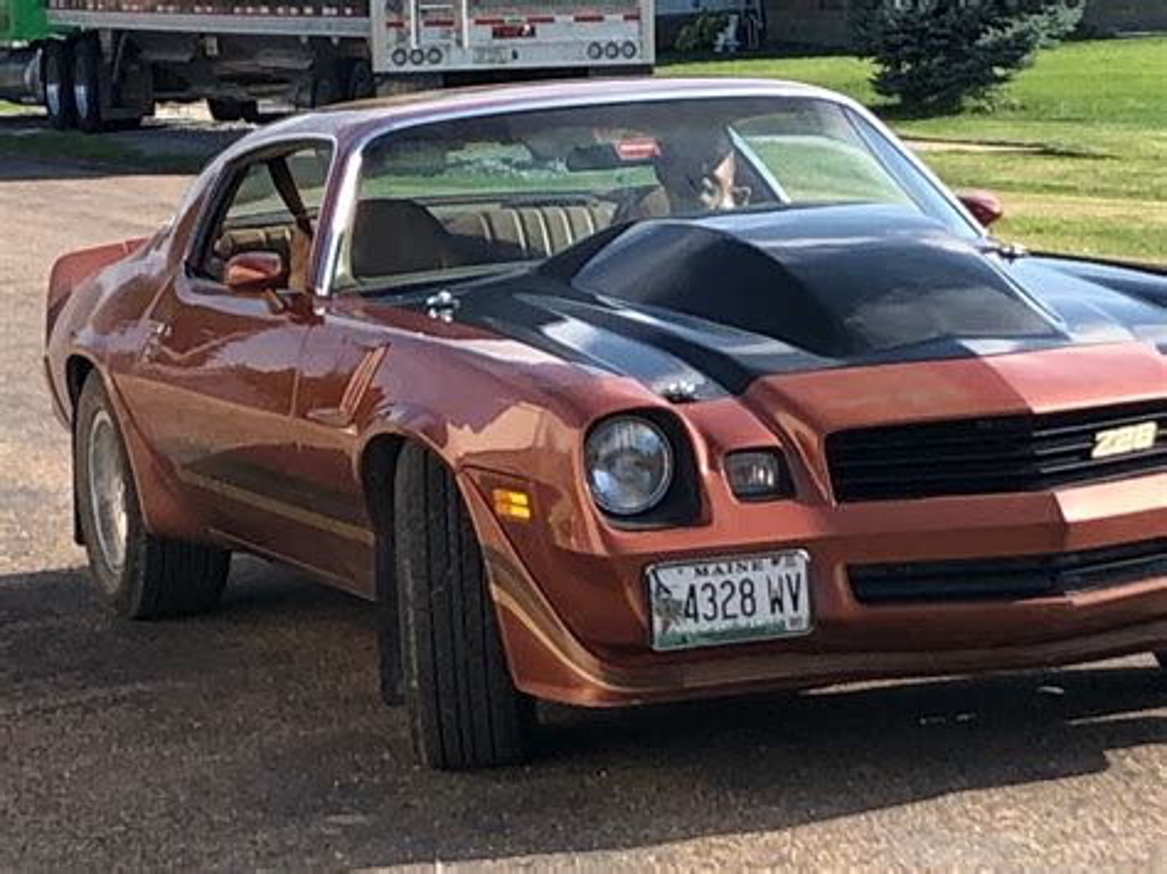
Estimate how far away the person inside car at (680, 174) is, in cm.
679.7
